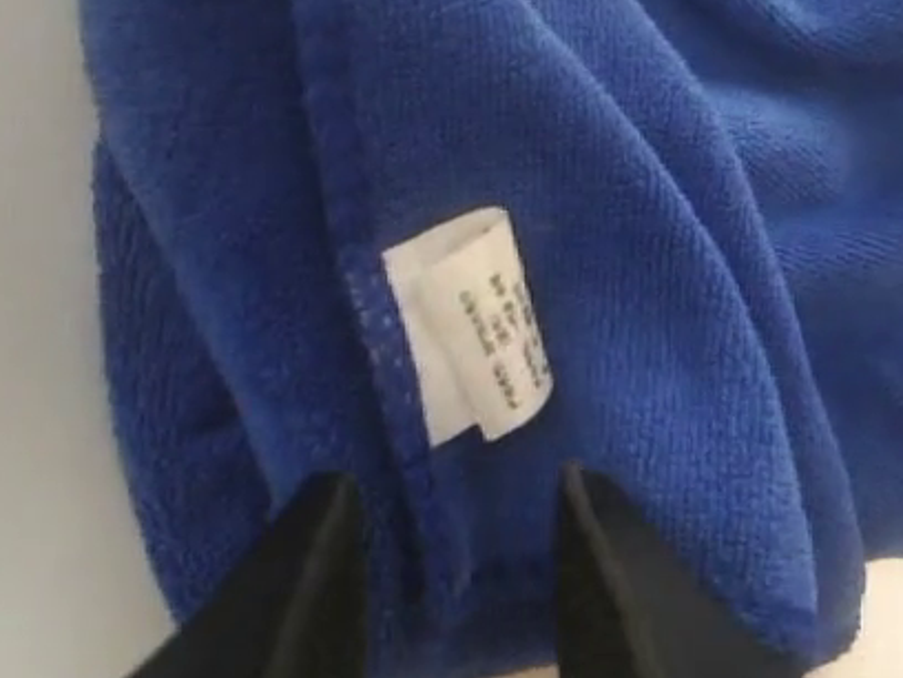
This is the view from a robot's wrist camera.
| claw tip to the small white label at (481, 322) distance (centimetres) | 2.8 |
